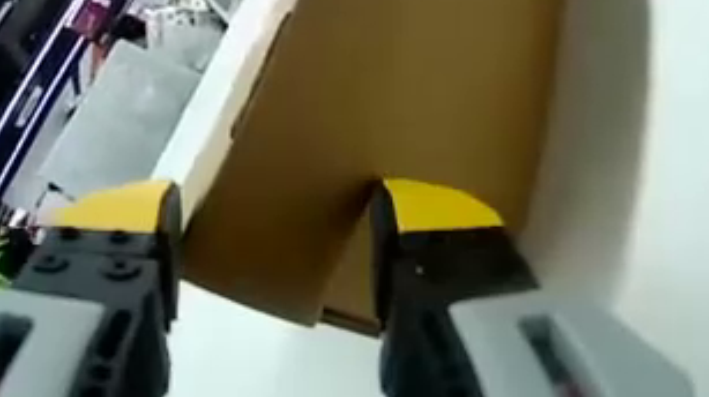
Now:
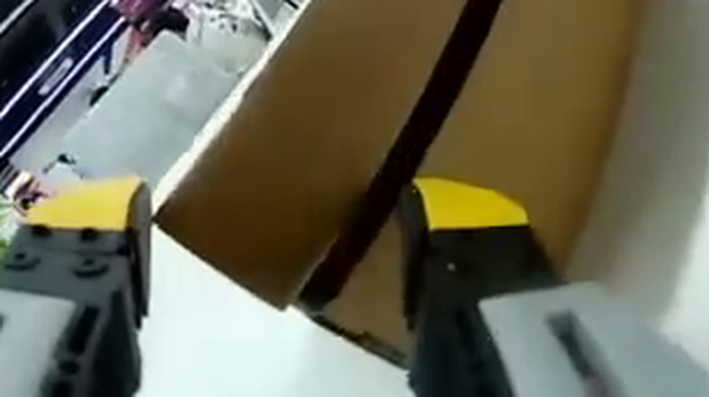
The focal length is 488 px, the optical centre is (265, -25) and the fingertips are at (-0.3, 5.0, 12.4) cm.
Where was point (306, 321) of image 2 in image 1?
[285, 324]
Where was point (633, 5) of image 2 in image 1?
out of view
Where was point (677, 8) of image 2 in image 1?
out of view
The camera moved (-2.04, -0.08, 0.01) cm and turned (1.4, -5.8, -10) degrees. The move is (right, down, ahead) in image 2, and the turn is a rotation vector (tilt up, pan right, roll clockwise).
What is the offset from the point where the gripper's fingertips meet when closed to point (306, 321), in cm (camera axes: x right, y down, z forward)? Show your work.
Match in image 1: (285, 324)
Lens distortion: too large to triangulate
Depth by eye ~ 24.7 cm
Right of the camera ~ 2.5 cm
Down from the camera ~ 21.6 cm
Offset = (right, down, depth) - fingertips = (2.5, 21.6, 24.7) - (-0.3, 5.0, 12.4) = (2.8, 16.6, 12.3) cm
Would the fingertips close on that exact spot? no
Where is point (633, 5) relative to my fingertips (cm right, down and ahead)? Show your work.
Match in image 1: out of view, so can't triangulate
Depth by eye ~ 19.4 cm
Right of the camera ~ 18.6 cm
Down from the camera ~ 1.5 cm
Offset = (right, down, depth) - fingertips = (18.6, 1.5, 19.4) - (-0.3, 5.0, 12.4) = (18.9, -3.5, 7.0) cm
Would the fingertips close on that exact spot? no
